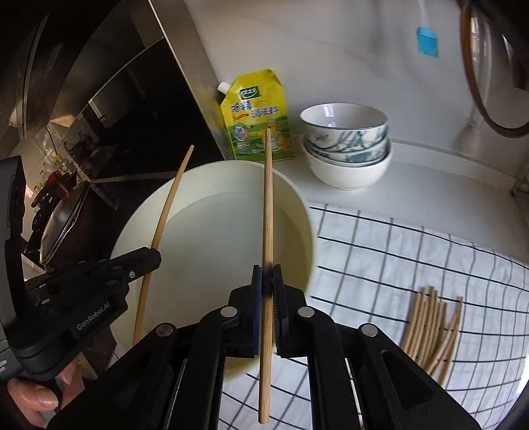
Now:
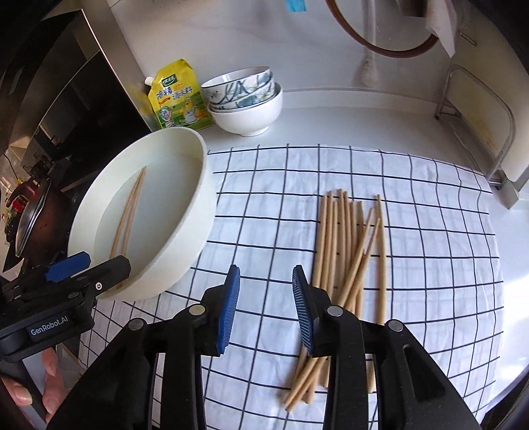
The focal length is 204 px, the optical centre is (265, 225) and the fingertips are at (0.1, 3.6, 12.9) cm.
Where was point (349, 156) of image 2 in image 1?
[448, 249]
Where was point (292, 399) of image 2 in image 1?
out of view
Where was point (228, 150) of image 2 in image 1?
[321, 208]
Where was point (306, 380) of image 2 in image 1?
out of view
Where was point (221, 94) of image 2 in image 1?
[331, 140]
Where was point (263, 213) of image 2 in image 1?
[356, 303]
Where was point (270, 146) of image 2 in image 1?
[372, 218]
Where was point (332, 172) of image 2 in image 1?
[429, 264]
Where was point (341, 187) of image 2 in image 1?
[433, 284]
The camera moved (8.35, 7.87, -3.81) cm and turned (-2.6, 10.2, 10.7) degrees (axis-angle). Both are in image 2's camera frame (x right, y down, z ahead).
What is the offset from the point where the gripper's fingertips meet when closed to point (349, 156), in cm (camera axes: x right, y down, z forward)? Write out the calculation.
In image 1: (448, 249)
Lens distortion: too large to triangulate
Depth by eye ≈ 26.1 cm
Right of the camera ≈ 11.9 cm
Down from the camera ≈ -9.8 cm
From the fingertips = (right, down, depth) − fingertips = (11.9, -9.8, 26.1) − (0.1, 3.6, 12.9) = (11.8, -13.4, 13.2) cm
Would closing now pinch that exact spot? no
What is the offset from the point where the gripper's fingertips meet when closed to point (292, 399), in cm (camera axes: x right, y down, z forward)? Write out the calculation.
In image 1: out of view, so can't triangulate
Depth by eye ≈ 14.4 cm
Right of the camera ≈ 2.6 cm
Down from the camera ≈ 17.0 cm
From the fingertips = (right, down, depth) − fingertips = (2.6, 17.0, 14.4) − (0.1, 3.6, 12.9) = (2.5, 13.4, 1.5) cm
Would closing now pinch that exact spot? no
